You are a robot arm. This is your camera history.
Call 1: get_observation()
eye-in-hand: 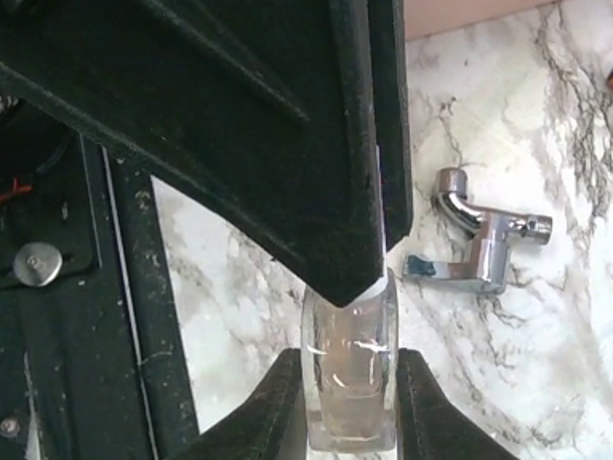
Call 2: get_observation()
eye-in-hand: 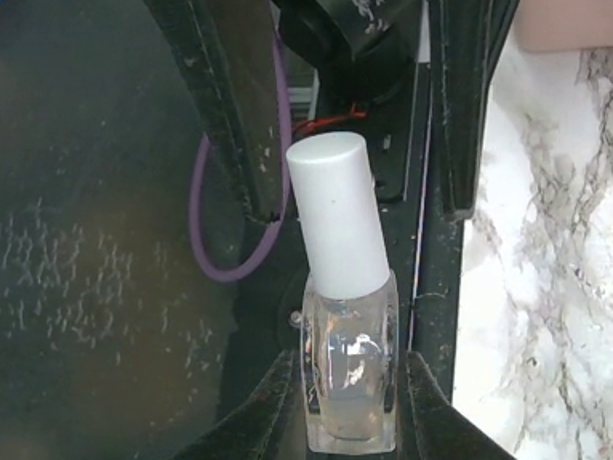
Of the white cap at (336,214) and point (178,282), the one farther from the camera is point (178,282).
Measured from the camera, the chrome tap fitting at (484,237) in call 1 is 0.394 m away.
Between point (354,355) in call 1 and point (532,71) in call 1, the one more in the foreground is point (354,355) in call 1.
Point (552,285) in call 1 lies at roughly 0.405 m from the camera.
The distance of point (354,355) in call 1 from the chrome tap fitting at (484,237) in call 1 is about 0.287 m.
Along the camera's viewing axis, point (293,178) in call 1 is 0.111 m out.
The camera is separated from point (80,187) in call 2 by 0.517 m.
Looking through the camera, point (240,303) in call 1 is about 0.410 m away.
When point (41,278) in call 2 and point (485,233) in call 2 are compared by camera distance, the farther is point (41,278) in call 2.
